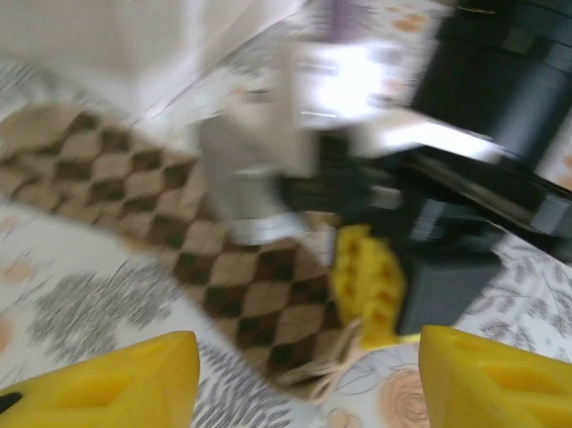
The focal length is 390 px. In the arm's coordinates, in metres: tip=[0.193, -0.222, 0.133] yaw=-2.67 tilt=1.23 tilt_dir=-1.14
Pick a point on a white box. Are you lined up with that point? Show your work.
White box: pixel (133, 35)
Spot straight below the gripper: below the image
Error right in the image ≈ -0.119 m
Error up in the image ≈ 0.244 m
Image right, in the arm's axes = (cos(yaw), sin(yaw)) = (cos(-2.67), sin(-2.67)) = (-0.891, -0.454)
Image up, in the arm's axes = (-sin(yaw), cos(yaw)) = (0.454, -0.891)
Move = error right · image right + error up · image up = -0.119 · (-0.891, -0.454) + 0.244 · (0.454, -0.891) = (0.217, -0.163) m
Goal = tip + move = (0.193, -0.222) + (0.217, -0.163) = (0.410, -0.385) m
Length of the move = √(0.217² + (-0.163)²) = 0.271 m
Lined up (within 0.02 m)? 0.271 ≥ 0.02, so no
